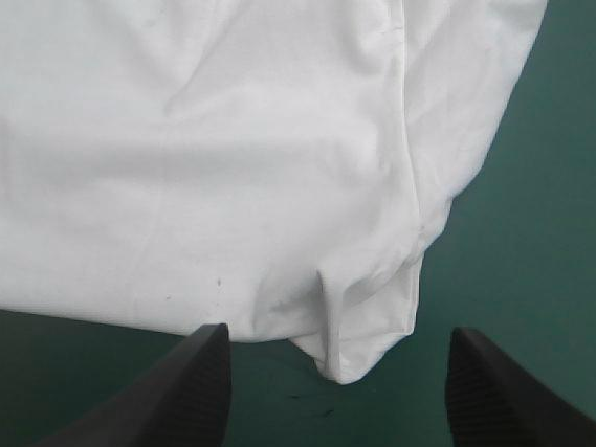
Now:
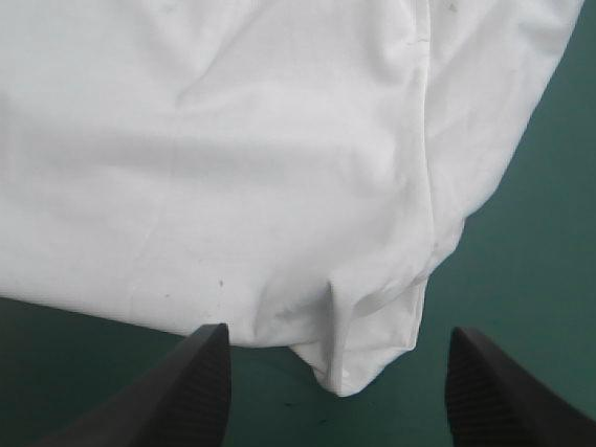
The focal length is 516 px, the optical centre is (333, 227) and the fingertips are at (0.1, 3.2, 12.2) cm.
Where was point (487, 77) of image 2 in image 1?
[463, 57]
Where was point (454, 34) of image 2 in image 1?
[427, 19]
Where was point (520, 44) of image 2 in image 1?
[493, 22]
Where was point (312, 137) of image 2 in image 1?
[295, 133]
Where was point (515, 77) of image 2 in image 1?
[491, 55]
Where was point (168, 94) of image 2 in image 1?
[156, 104]
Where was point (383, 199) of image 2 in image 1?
[368, 186]
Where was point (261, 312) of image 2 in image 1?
[258, 307]
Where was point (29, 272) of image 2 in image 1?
[36, 285]
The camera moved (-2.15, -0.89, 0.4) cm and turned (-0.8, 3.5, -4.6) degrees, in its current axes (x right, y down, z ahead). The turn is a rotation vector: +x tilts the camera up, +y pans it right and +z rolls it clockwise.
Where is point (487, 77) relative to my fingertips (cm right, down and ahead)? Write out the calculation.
In image 1: (463, 57)
Lens distortion: small
With the camera's turn undone = (463, 57) rotated by (0.8, -3.5, 4.6) degrees = (444, 61)
Shift in x = 444 - 487 = -43 px
Pixels from centre = 444 - 333 = 111 px
Depth = (focal length · move right - pixels from centre · move ahead) / shift = (516 · (-2.15) - 111 · 0.4) / (-43) = (-1109.4 - 44.4) / (-43) = -1153.8 / (-43) = 26.8 cm
Right of the camera = (x - centre x) · depth / focal length = (487 - 333) · 26.8 / 516 = 8.0 cm
Down from the camera = (y - centre y) · depth / focal length = (77 - 227) · 26.8 / 516 = -7.8 cm
From the fingertips = (right, down, depth) - fingertips = (8.0, -7.8, 26.8) - (0.1, 3.2, 12.2) = (7.9, -11.0, 14.6) cm
Would closing now pinch that exact spot? no
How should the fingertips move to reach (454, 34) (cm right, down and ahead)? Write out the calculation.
In image 1: (427, 19)
Lens distortion: small
With the camera's turn undone = (427, 19) rotated by (0.8, -3.5, 4.6) degrees = (412, 20)
Shift in x = 412 - 454 = -42 px
Pixels from centre = 412 - 333 = 79 px
Depth = (focal length · move right - pixels from centre · move ahead) / shift = (516 · (-2.15) - 79 · 0.4) / (-42) = (-1109.4 - 31.6) / (-42) = -1141 / (-42) = 27.2 cm
Right of the camera = (x - centre x) · depth / focal length = (454 - 333) · 27.2 / 516 = 6.4 cm
Down from the camera = (y - centre y) · depth / focal length = (34 - 227) · 27.2 / 516 = -10.2 cm
From the fingertips = (right, down, depth) - fingertips = (6.4, -10.2, 27.2) - (0.1, 3.2, 12.2) = (6.3, -13.4, 15.0) cm
Would closing now pinch that exact spot? no
